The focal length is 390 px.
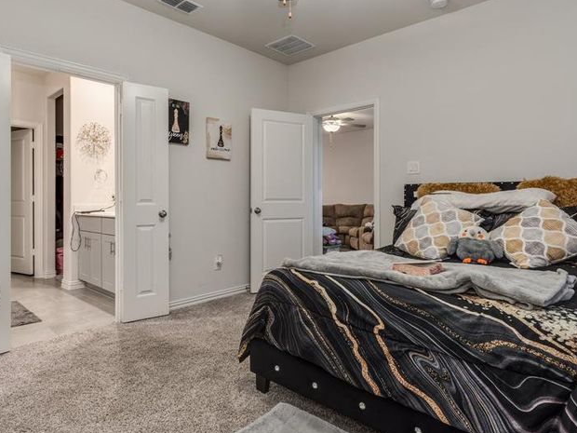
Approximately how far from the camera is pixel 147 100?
3.30 meters

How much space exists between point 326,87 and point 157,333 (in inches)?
125

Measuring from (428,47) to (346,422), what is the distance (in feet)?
10.9

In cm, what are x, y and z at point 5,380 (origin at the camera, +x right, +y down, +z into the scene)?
(-163, 94, 214)

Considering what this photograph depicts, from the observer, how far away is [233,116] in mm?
4150

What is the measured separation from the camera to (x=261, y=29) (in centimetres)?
378

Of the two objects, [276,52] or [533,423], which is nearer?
[533,423]

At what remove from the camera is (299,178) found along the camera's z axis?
4508 mm

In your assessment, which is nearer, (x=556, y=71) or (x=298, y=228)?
(x=556, y=71)

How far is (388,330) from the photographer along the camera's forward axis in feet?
5.04

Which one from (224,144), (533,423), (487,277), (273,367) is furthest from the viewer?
(224,144)

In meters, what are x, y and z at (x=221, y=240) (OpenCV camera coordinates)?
(-0.72, 0.25, 4.08)

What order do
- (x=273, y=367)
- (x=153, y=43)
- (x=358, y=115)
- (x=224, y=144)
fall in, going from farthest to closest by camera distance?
(x=358, y=115), (x=224, y=144), (x=153, y=43), (x=273, y=367)

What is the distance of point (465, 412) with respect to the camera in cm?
134

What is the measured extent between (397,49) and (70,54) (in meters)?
2.98

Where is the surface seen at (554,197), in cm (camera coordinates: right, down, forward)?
(181, -13, 277)

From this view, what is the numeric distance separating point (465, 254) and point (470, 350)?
115cm

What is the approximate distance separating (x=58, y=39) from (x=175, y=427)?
9.29 feet

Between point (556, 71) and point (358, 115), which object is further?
point (358, 115)

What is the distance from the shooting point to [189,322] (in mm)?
3241

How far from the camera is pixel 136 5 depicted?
3247 mm

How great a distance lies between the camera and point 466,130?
11.5 feet

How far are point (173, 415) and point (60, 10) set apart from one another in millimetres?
2971
